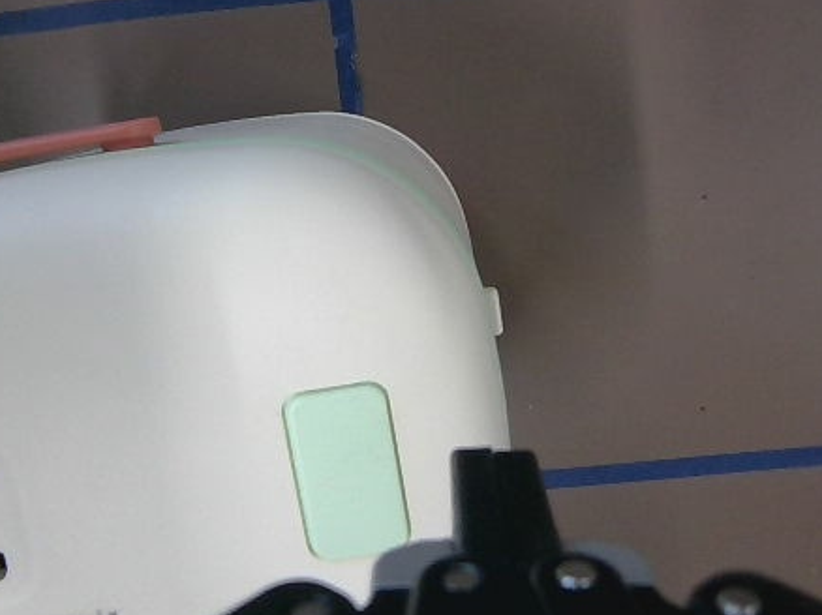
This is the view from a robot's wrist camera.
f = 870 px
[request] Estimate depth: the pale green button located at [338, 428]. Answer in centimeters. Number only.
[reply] 21
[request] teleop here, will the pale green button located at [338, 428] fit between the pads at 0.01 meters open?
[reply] No.
